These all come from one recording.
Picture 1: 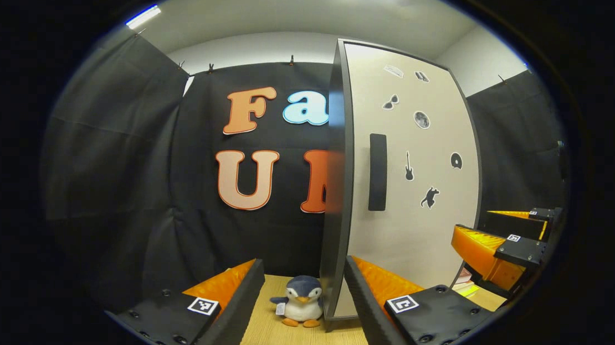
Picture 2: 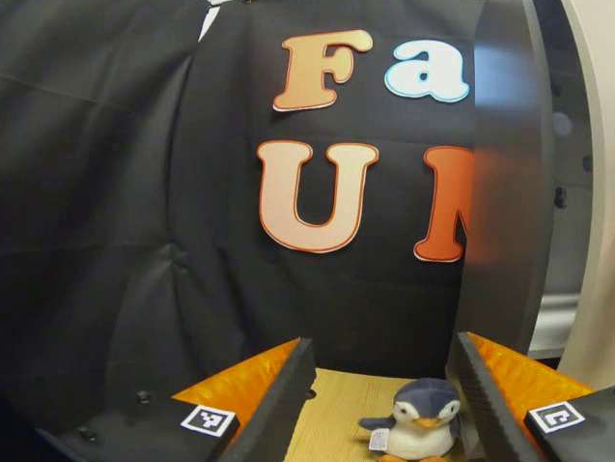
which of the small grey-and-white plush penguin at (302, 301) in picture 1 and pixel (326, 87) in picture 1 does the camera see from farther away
Farther: pixel (326, 87) in picture 1
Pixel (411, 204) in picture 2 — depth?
It's 66 cm away.
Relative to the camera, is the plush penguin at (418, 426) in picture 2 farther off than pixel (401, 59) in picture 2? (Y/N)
N.
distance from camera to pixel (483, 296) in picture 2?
Approximately 38 cm.
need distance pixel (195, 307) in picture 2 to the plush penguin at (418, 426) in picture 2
Straight line: 70 cm.
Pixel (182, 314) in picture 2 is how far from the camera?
Depth: 83 cm.
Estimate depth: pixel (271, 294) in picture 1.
The depth is 53 cm.
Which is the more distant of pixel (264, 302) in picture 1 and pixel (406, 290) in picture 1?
I'd go with pixel (264, 302) in picture 1.
